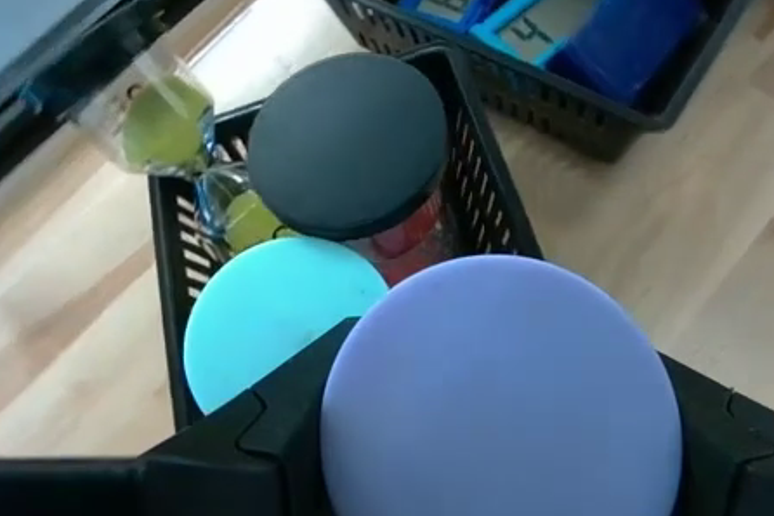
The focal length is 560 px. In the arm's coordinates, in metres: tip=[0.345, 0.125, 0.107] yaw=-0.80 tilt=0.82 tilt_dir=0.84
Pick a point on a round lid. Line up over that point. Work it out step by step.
Round lid: at (502, 424)
Spot straight below the gripper: (470, 355)
Gap right in the picture ≈ 0.002 m
Gap up in the picture ≈ -0.020 m
Picture right, in the arm's axes = (cos(yaw), sin(yaw)) = (cos(-0.80), sin(-0.80)) = (0.697, -0.717)
Picture up, in the arm's axes = (-sin(yaw), cos(yaw)) = (0.717, 0.697)
Move = gap right * picture right + gap up * picture up = 0.002 * (0.697, -0.717) + (-0.020) * (0.717, 0.697) = (-0.013, -0.015) m
New position = tip + move = (0.345, 0.125) + (-0.013, -0.015) = (0.332, 0.110) m
Distance to move = sqrt((-0.013)^2 + (-0.015)^2) = 0.01985 m
Lined up to begin with (within 0.02 m)? 0.01985 < 0.02, so yes
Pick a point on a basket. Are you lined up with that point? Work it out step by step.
Basket: at (478, 188)
Spot straight below the gripper: (470, 355)
Gap right in the picture ≈ 0.005 m
Gap up in the picture ≈ 0.072 m
Picture right, in the arm's axes = (cos(yaw), sin(yaw)) = (cos(-0.80), sin(-0.80)) = (0.697, -0.717)
Picture up, in the arm's axes = (-sin(yaw), cos(yaw)) = (0.717, 0.697)
Move = gap right * picture right + gap up * picture up = 0.005 * (0.697, -0.717) + 0.072 * (0.717, 0.697) = (0.055, 0.047) m
New position = tip + move = (0.345, 0.125) + (0.055, 0.047) = (0.400, 0.172) m
Distance to move = sqrt(0.055^2 + 0.047^2) = 0.072 m
Lined up (within 0.02 m)? 0.072 >= 0.02, so no
